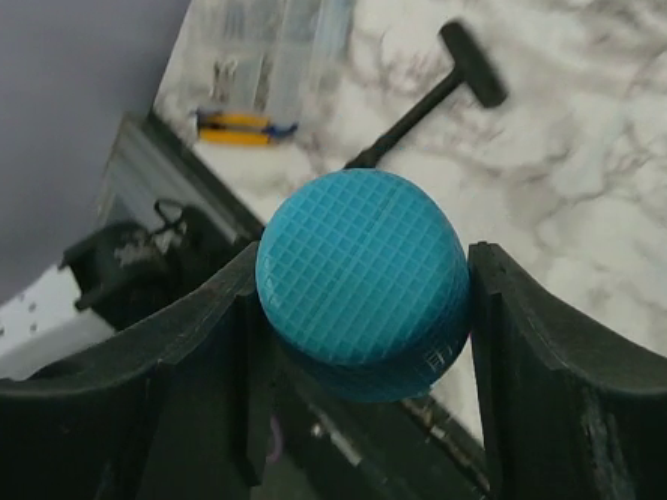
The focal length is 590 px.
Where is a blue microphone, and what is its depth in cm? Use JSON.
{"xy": [361, 260], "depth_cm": 10.1}
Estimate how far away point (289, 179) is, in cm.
56.7
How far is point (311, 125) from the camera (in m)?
0.55
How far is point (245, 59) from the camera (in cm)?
60.6
